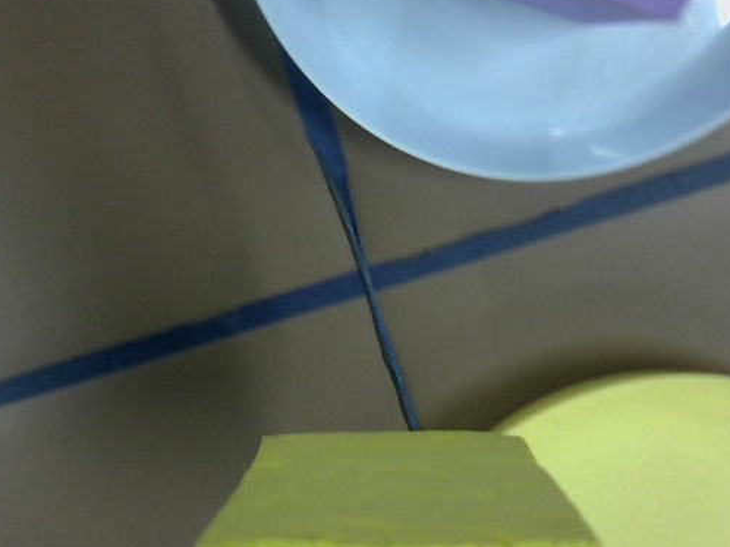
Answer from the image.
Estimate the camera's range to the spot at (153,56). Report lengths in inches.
Approximately 8.6 inches.
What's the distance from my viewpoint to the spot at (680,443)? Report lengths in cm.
26.7 centimetres from the camera.
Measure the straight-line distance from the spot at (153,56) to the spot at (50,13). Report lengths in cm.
It's about 3.4 centimetres.
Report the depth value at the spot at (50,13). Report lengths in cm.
Roughly 21.4 centimetres from the viewpoint.
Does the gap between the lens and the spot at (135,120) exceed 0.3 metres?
no
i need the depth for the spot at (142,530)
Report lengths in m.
About 0.276 metres.
